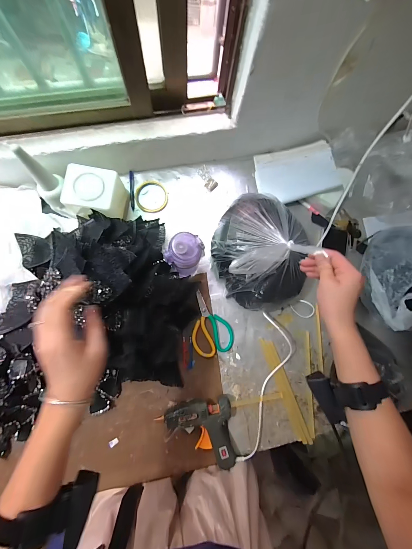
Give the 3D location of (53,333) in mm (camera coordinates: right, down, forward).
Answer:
(-177, 69, 274)

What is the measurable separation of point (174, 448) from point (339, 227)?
29.50 inches

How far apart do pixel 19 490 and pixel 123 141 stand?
62.8cm

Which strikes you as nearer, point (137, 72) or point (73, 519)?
point (73, 519)

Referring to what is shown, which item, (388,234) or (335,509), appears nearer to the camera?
(388,234)

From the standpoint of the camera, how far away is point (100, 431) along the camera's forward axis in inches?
22.30

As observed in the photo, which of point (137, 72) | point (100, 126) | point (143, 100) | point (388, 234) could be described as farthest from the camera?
point (388, 234)

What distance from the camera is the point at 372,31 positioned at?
410 millimetres

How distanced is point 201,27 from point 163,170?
0.312 meters

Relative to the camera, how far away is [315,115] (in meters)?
0.584

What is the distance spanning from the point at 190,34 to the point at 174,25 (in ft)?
0.520

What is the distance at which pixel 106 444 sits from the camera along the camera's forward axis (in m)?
0.567

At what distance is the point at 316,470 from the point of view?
1.025 metres

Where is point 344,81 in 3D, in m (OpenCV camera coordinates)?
(0.300, -0.417, 0.507)

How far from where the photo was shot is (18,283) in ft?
1.469

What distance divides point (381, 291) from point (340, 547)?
1.304m

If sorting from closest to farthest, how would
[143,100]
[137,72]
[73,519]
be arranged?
[73,519] → [137,72] → [143,100]

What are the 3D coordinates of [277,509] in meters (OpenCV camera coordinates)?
(0.332, 1.088, 1.085)

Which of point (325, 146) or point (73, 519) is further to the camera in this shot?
point (325, 146)

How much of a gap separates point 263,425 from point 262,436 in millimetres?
25

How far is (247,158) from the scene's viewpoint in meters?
0.701

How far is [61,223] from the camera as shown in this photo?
2.028 feet

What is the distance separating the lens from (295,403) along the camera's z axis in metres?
0.613
